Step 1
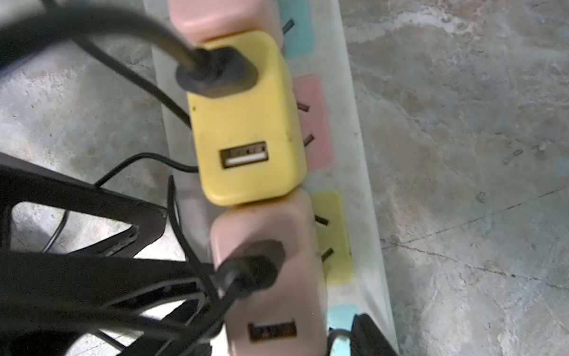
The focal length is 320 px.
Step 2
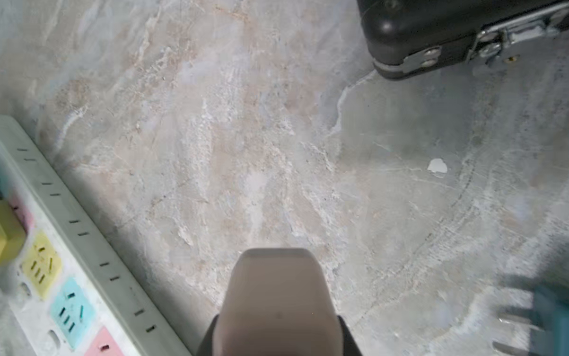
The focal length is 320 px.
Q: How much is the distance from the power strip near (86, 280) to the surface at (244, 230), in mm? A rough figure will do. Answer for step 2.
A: It comes to 111 mm.
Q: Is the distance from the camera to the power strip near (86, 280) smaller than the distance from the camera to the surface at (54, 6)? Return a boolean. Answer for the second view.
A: True
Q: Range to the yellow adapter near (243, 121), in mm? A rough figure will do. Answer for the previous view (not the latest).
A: Around 79 mm.
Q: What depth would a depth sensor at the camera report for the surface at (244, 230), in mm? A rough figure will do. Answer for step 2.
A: I'd estimate 204 mm.
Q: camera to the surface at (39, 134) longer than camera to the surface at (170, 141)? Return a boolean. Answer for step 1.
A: True
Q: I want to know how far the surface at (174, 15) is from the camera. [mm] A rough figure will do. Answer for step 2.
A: The surface at (174, 15) sits about 224 mm away.
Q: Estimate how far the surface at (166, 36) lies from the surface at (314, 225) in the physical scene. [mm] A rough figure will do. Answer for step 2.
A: Estimated: 166 mm.
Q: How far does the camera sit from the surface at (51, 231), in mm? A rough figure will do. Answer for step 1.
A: Close to 165 mm.
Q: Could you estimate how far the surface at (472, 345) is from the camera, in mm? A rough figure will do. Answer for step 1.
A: The camera is 158 mm from the surface at (472, 345).
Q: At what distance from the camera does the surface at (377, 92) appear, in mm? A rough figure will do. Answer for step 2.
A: It's roughly 177 mm from the lens.
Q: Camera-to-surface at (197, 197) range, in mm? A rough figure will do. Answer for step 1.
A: Depth: 130 mm.
